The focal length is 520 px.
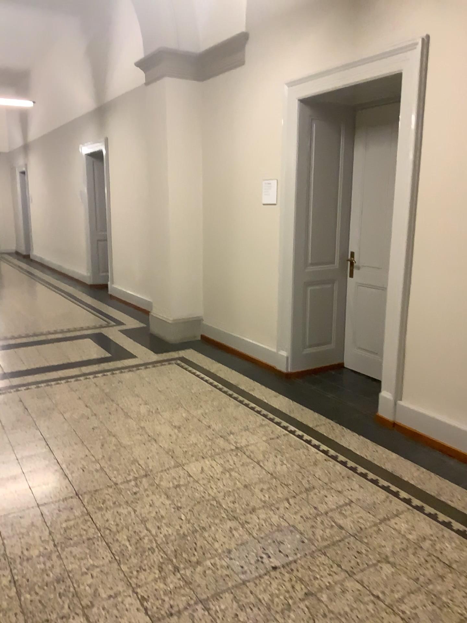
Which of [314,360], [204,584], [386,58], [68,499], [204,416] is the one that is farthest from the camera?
[314,360]

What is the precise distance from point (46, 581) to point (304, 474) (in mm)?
1441

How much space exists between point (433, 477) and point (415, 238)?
1.44 meters

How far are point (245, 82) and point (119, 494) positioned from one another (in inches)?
151

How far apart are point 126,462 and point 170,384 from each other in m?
1.38

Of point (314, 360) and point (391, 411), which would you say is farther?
point (314, 360)

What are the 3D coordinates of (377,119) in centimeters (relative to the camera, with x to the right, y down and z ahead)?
(120, -153, 429)

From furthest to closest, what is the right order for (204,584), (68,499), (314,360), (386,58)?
(314,360)
(386,58)
(68,499)
(204,584)

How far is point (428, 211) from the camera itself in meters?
3.22

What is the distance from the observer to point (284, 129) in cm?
429

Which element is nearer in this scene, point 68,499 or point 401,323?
point 68,499

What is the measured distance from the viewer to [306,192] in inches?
174

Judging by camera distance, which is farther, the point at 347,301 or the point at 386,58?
the point at 347,301

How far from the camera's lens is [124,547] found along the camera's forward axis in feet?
7.55

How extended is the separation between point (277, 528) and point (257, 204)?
305 cm

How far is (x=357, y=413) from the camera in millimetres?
3762

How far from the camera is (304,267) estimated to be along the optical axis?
4520 millimetres

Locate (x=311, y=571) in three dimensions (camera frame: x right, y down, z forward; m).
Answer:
(0.33, 1.12, 2.17)

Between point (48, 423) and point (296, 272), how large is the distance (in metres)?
2.31

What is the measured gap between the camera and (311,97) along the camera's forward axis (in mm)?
4105

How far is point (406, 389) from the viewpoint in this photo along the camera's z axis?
3.50 meters

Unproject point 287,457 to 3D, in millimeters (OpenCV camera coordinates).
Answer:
(330, 924, 3133)

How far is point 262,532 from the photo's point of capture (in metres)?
2.42
